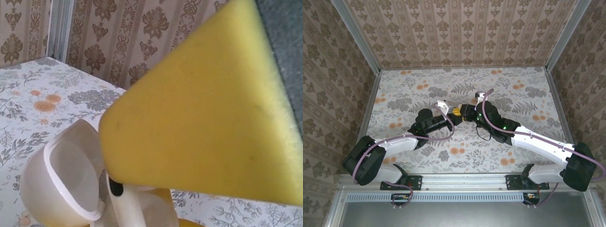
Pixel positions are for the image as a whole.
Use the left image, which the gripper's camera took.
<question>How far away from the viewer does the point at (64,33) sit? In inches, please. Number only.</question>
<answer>31.3</answer>
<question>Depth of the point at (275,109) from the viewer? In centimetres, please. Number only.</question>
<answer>4.4</answer>
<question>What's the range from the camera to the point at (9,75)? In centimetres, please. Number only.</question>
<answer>61.4</answer>
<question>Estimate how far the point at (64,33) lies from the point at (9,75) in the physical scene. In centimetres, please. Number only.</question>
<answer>23.6</answer>
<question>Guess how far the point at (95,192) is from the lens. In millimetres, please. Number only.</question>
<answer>74</answer>
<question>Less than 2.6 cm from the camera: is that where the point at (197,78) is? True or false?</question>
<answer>false</answer>
